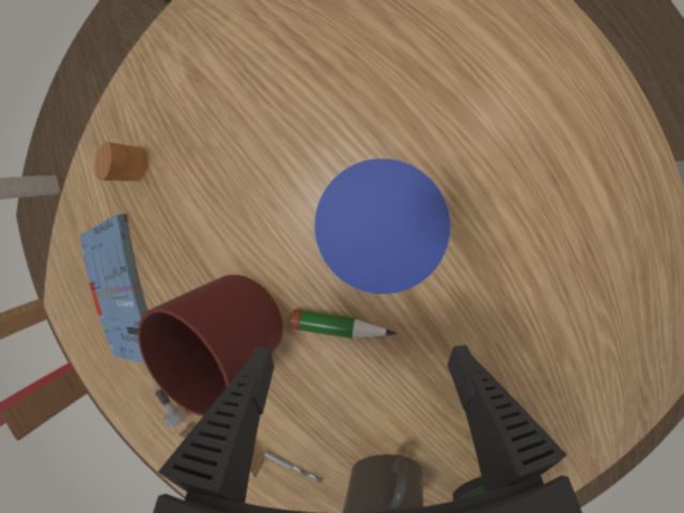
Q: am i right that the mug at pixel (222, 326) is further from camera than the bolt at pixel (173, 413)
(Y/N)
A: N
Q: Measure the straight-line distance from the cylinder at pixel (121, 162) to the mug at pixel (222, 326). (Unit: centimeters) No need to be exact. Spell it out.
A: Twenty-one centimetres
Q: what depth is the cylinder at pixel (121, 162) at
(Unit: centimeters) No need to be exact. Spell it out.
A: Nineteen centimetres
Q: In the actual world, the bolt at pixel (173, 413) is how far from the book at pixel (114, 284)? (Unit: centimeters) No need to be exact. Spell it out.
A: Nineteen centimetres
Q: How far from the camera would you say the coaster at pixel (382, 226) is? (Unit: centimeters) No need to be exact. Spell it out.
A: Twenty centimetres
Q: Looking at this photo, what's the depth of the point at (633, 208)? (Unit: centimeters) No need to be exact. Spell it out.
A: Fifteen centimetres
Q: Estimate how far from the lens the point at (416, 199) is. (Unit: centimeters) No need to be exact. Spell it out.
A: Nineteen centimetres
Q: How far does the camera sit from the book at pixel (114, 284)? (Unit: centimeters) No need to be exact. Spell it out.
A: Twenty-six centimetres
